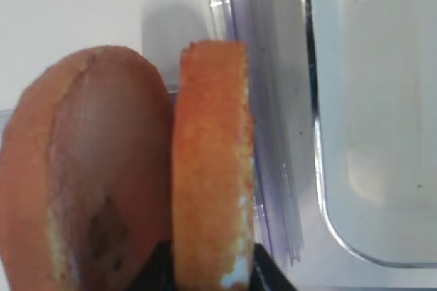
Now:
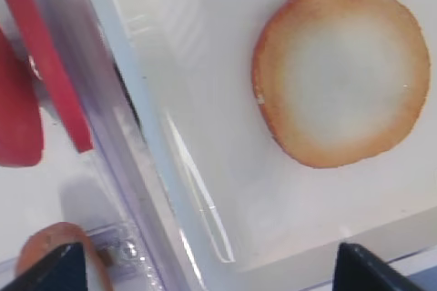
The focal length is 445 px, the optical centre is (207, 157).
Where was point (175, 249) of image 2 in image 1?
[294, 147]
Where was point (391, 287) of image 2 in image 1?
on the gripper
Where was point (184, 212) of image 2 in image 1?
[324, 91]
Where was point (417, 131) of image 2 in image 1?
out of view
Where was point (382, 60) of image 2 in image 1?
out of view
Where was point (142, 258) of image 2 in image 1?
hidden
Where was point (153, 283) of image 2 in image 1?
hidden
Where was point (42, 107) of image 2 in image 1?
out of view
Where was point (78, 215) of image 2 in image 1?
[164, 61]
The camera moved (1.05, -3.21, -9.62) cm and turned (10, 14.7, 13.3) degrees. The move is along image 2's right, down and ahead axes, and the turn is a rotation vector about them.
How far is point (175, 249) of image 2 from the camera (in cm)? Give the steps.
Same point in image 1: (294, 147)
Lens distortion: small
Without the rotation = (294, 147) rotated by (-10, -14.7, -13.3) degrees = (184, 218)
Disparity in y = 218 - 249 = -31 px
Pixels from centre = 218 - 157 = 61 px
Depth = (focal length · move down - pixels from centre · move ahead) / disparity = (445 · (-3.21) - 61 · (-9.62)) / (-31) = (-1428.45 - (-586.82)) / (-31) = -841.63 / (-31) = 27.1 cm
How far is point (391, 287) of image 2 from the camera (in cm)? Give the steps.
Same point in image 1: it moves with the camera, so can't triangulate
Depth by eye ≈ 9.1 cm
